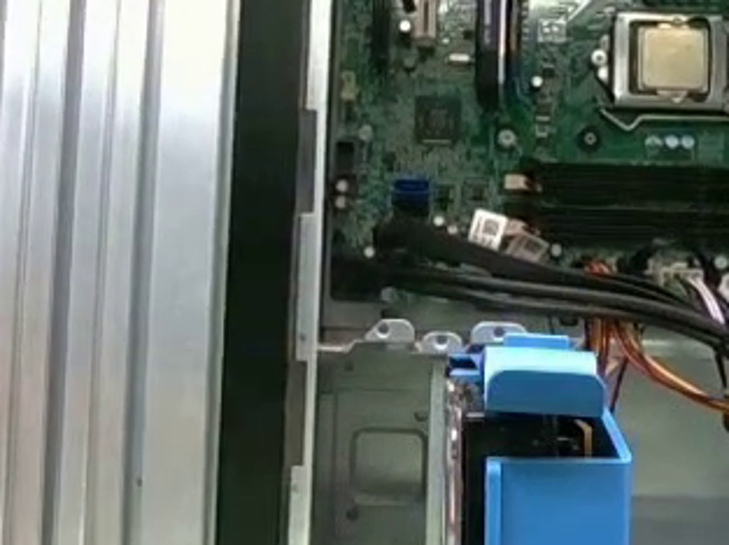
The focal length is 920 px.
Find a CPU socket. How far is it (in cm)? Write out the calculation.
Location: (676, 61)
Opposite edges: (672, 111), (679, 16)
Size in the image = √((679 - 672)² + (111 - 16)²) = 95 px
Physical size ≈ 4.5 cm
Distance = focal length × physical size / size in the image = 920 × 4.5 / 95 = 43.6 cm
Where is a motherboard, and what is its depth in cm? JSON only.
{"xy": [597, 19], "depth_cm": 43.3}
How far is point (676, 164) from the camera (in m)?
0.428
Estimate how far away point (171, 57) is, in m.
0.453
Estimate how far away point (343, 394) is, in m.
0.436
